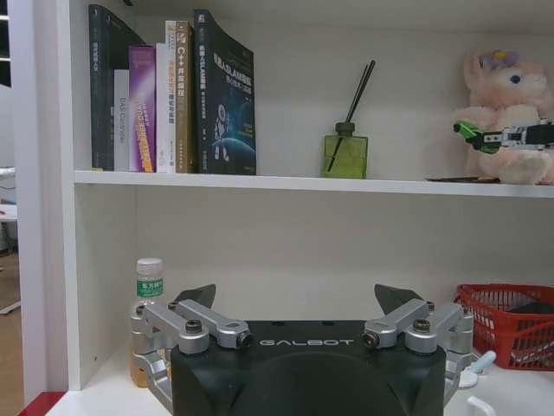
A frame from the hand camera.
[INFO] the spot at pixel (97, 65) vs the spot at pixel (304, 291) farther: The spot at pixel (304, 291).
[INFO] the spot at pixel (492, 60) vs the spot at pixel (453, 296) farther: The spot at pixel (453, 296).
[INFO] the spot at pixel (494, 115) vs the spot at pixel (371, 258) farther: The spot at pixel (371, 258).
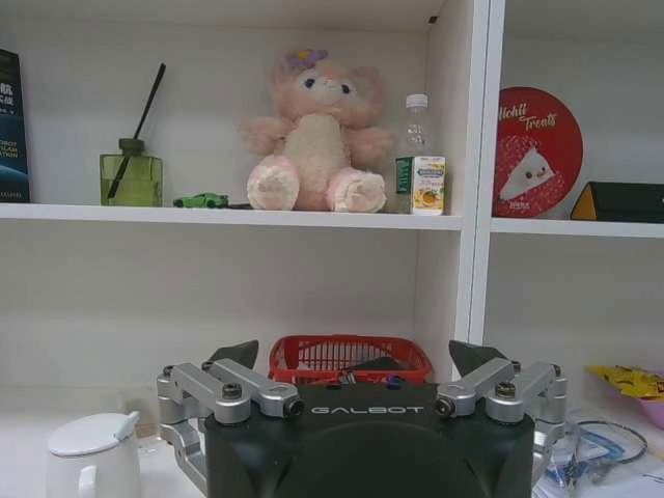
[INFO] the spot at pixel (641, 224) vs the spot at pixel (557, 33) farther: The spot at pixel (557, 33).
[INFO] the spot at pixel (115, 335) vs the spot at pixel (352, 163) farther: The spot at pixel (115, 335).
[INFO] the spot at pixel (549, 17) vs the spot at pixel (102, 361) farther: The spot at pixel (102, 361).
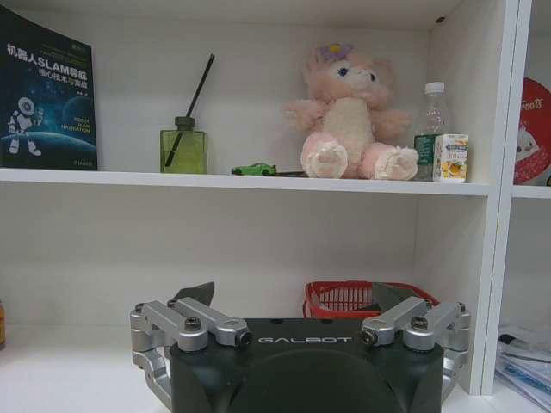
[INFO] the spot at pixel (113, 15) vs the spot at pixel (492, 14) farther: The spot at pixel (113, 15).
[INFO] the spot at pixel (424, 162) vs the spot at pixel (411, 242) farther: The spot at pixel (411, 242).
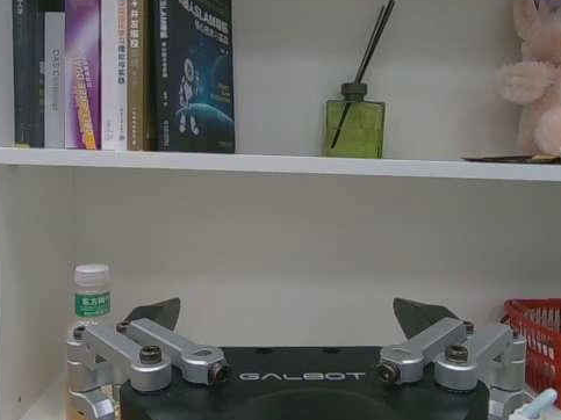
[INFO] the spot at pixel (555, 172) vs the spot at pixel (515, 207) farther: The spot at pixel (515, 207).
